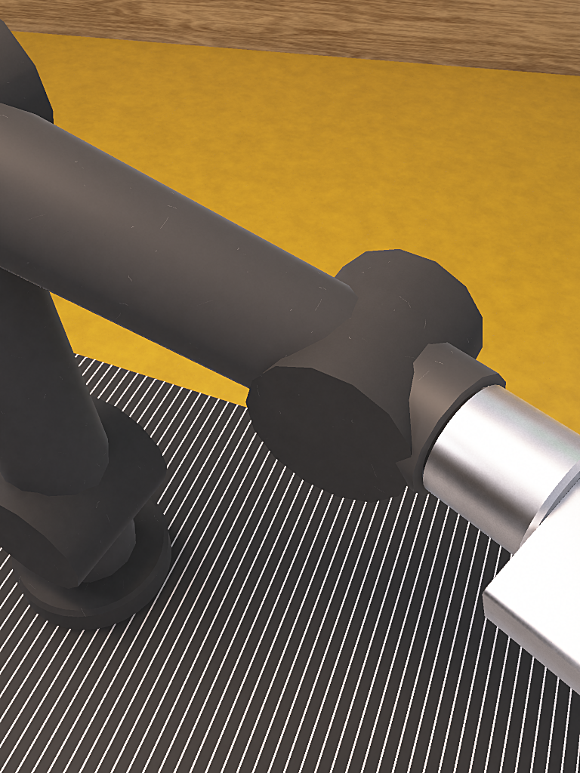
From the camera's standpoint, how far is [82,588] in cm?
62.1

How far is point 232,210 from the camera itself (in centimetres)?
241.2

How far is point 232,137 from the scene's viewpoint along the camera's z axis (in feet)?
8.907

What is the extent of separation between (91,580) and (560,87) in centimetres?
311.1

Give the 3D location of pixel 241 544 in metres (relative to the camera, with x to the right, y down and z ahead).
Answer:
(-0.046, 0.151, 0.693)

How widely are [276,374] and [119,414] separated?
227mm

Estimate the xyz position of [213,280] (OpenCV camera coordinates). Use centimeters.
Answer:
(-4.0, -5.5, 37.5)

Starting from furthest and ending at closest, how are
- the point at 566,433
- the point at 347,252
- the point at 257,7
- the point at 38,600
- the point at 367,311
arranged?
1. the point at 257,7
2. the point at 347,252
3. the point at 38,600
4. the point at 367,311
5. the point at 566,433

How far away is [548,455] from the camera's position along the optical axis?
1.146 ft

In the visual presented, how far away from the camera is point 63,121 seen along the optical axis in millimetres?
2748

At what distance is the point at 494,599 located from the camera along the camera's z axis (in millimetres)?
334

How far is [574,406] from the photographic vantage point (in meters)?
1.892

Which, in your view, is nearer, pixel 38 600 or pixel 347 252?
pixel 38 600

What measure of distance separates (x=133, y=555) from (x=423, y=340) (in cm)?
36.7

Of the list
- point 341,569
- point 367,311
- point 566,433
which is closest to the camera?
point 566,433

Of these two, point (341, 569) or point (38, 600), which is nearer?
point (38, 600)

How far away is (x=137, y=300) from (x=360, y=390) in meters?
0.124

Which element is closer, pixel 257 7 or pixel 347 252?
pixel 347 252

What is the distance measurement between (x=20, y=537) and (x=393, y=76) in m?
2.972

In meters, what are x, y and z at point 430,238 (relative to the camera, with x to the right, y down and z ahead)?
(0.454, -0.476, 2.343)

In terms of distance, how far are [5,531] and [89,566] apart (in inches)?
2.74

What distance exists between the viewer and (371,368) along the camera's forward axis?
0.376m

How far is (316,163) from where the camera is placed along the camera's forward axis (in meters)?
2.614
